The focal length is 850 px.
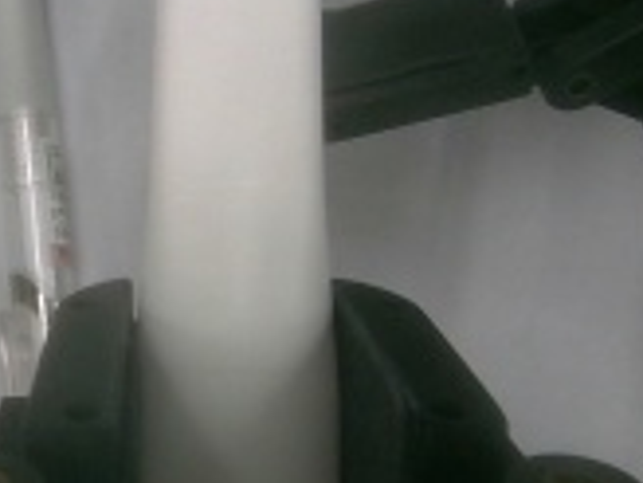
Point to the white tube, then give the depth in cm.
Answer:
[233, 241], 8.5 cm

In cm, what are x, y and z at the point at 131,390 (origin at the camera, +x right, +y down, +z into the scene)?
(-1.8, 1.4, 7.6)

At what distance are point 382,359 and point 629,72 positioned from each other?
80 millimetres

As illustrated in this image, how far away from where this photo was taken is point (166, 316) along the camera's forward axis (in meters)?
0.08

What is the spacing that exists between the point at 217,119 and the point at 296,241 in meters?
0.01

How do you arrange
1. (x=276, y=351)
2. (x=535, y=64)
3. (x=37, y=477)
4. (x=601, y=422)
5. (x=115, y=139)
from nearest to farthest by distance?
1. (x=37, y=477)
2. (x=276, y=351)
3. (x=535, y=64)
4. (x=115, y=139)
5. (x=601, y=422)

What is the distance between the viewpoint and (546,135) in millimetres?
204

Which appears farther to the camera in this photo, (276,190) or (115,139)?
(115,139)

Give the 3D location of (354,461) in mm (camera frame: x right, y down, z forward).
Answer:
(3, 20, 80)

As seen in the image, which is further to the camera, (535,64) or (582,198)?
(582,198)

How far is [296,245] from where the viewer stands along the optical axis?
86mm

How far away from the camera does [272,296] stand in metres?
0.08

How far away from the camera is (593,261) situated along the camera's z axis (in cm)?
20.0

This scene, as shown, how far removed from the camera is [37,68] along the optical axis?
0.519 ft

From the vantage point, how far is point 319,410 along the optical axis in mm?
84

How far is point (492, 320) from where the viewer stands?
0.615 ft

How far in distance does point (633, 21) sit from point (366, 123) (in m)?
0.04

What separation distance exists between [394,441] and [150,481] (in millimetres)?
25
